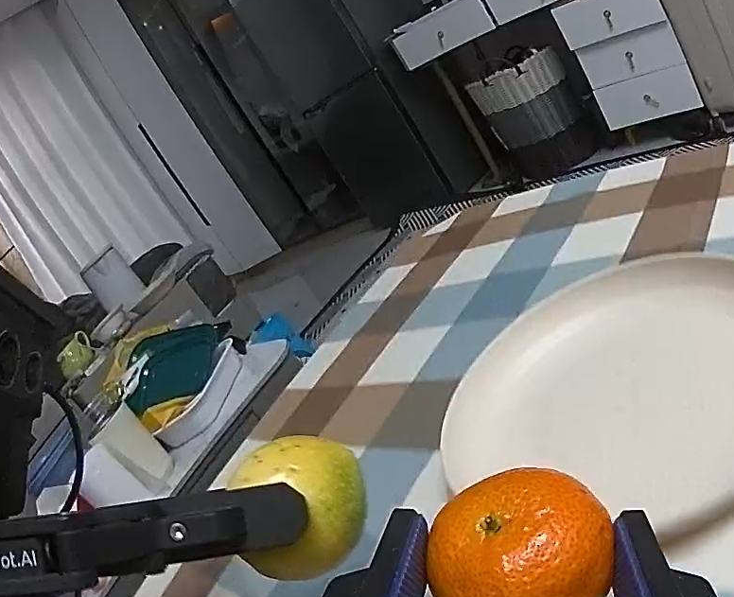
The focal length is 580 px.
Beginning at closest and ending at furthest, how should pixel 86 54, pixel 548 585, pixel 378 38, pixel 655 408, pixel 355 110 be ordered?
pixel 548 585
pixel 655 408
pixel 378 38
pixel 355 110
pixel 86 54

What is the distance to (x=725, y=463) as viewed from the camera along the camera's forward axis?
0.651ft

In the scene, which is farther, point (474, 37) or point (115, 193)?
point (115, 193)

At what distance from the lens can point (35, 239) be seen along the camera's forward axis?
317.1 centimetres

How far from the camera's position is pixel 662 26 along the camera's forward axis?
146.6 cm

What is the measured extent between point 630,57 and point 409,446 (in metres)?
1.693

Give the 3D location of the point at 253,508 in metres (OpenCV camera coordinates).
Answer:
(-0.037, 0.061, 0.165)

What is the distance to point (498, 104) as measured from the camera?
1.956 m

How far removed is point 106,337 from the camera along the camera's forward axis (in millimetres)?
1526

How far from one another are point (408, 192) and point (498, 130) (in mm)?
512

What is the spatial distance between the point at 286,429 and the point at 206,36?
2.679 metres

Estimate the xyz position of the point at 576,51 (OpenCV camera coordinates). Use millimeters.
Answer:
(626, -828, 1691)

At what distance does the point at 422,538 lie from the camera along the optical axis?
0.109m

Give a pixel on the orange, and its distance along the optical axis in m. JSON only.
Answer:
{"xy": [519, 559], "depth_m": 0.097}

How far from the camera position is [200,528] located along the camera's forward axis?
15.4 centimetres

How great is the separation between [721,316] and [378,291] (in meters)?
0.400

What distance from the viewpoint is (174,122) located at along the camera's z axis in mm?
3145

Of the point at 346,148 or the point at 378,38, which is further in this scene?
the point at 346,148
